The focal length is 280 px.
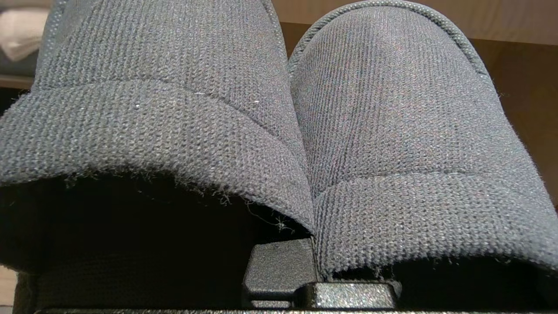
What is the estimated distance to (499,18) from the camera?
462 millimetres

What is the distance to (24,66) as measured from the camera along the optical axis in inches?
24.43

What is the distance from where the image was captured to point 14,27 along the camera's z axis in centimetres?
59.5
